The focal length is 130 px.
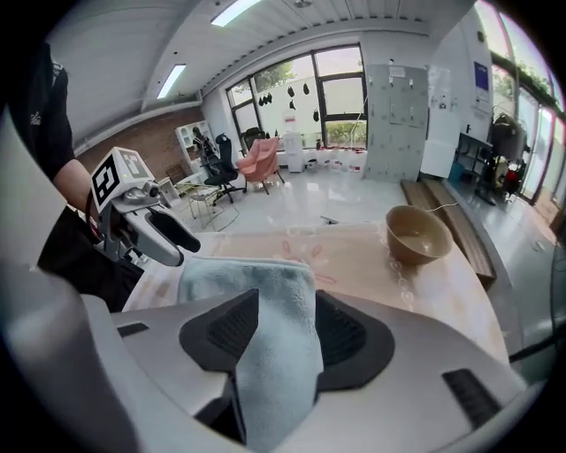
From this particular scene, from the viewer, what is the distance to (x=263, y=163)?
2121 millimetres

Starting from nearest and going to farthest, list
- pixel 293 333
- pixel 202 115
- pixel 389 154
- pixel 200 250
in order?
pixel 293 333, pixel 200 250, pixel 389 154, pixel 202 115

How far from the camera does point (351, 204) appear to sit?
163.3 centimetres

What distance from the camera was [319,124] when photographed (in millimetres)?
2545

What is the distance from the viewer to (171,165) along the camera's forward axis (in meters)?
3.001

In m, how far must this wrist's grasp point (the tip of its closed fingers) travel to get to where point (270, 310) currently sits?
0.065

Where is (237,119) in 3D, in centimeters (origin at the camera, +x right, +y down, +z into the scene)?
(-145.5, -323.4, 332.3)

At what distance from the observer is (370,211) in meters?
1.473

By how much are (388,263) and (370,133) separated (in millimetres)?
2456

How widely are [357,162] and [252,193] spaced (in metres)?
1.988

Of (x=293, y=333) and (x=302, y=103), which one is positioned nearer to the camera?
(x=293, y=333)

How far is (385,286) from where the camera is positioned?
0.151 m

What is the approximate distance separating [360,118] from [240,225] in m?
3.034

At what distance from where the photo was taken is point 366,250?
20.3cm

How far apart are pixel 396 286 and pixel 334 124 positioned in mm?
3332

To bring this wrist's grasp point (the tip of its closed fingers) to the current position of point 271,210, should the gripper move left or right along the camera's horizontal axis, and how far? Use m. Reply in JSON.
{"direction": "left", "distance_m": 0.190}

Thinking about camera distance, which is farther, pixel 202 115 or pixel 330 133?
pixel 202 115

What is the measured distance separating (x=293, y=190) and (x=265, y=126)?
242.0cm

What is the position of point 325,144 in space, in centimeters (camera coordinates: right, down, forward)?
(92.6, -186.2, 276.3)

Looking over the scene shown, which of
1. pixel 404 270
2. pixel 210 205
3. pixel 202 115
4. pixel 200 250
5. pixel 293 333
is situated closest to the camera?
pixel 293 333

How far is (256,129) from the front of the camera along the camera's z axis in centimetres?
284.4

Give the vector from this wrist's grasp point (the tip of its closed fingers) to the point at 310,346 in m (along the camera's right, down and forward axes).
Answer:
(0.035, 0.079, 0.008)

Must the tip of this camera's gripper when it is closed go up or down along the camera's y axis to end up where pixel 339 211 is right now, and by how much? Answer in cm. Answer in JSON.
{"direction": "up", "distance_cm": 22.3}

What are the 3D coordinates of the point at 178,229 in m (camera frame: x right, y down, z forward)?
(-0.188, 0.008, 0.198)

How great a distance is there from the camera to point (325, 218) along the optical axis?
148.4 cm

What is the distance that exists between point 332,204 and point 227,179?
1.800 metres

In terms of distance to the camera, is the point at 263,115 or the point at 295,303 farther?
the point at 263,115
